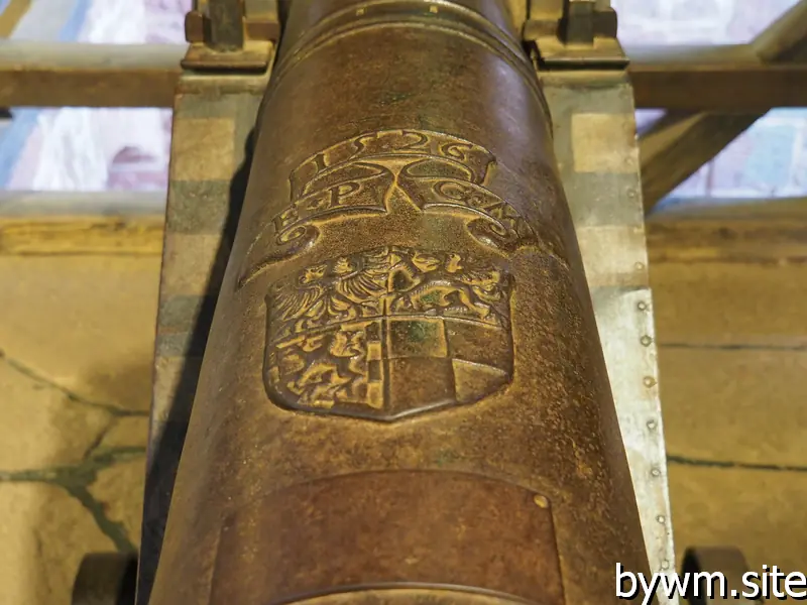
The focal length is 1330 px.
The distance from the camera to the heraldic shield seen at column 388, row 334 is 108.0 cm.
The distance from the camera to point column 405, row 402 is 102.8 cm.
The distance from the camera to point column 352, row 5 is 154.0 cm.
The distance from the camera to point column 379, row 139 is 131.4 cm.
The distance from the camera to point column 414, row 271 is 113.1 cm.
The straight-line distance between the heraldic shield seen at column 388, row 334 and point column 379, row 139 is 30.0 cm.
